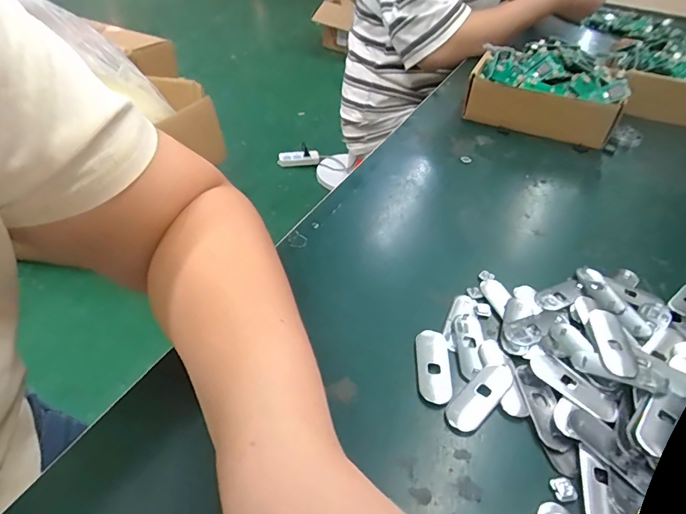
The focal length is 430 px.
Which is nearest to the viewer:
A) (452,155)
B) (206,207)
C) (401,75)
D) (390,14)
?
(206,207)

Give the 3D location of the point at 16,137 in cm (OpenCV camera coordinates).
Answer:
(-13.4, -4.9, 17.8)

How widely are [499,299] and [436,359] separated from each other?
0.074 m

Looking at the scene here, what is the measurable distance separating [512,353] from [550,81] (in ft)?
1.161

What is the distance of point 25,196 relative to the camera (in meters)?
0.196

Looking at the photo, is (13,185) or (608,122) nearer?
(13,185)

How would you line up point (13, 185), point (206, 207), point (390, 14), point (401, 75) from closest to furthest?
point (13, 185), point (206, 207), point (390, 14), point (401, 75)

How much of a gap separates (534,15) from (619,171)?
466 mm

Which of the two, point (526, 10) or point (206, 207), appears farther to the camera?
point (526, 10)

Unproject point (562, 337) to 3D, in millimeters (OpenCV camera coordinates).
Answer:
(138, 51, 274)

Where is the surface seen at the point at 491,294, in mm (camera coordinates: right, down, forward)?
(105, 27, 307)

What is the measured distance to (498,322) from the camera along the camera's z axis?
291 mm

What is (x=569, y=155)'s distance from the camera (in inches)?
18.96

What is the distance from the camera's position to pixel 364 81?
88.9 centimetres

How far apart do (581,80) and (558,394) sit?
38.8 centimetres

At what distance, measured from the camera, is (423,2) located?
2.138 feet

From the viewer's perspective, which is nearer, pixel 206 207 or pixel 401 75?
pixel 206 207

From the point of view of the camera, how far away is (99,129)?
20.5cm

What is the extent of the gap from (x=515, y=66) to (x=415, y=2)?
23.1cm

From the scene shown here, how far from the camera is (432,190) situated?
0.417 m

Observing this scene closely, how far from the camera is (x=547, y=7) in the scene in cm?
75.9

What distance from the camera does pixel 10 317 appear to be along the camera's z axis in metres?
0.230

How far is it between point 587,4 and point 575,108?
16.52 inches
